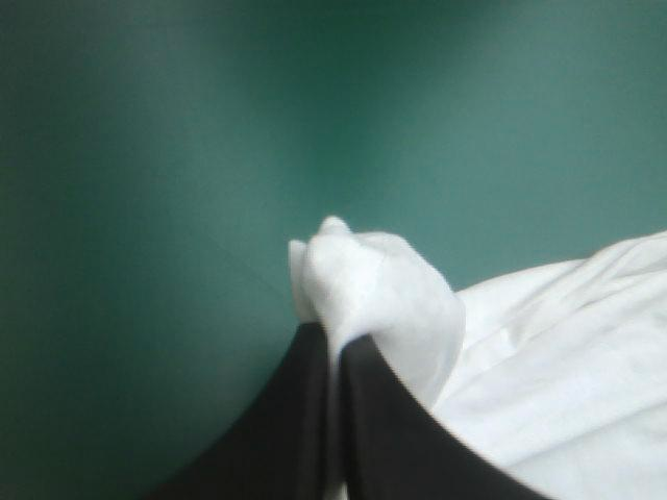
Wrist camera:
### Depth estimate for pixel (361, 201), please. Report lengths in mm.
284 millimetres from the camera.

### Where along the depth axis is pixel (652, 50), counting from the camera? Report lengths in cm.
About 38.7 centimetres.

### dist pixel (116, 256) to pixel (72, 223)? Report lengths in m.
About 0.028 metres, straight-line.

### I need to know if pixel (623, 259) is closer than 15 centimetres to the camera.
No.

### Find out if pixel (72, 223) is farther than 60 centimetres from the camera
No.

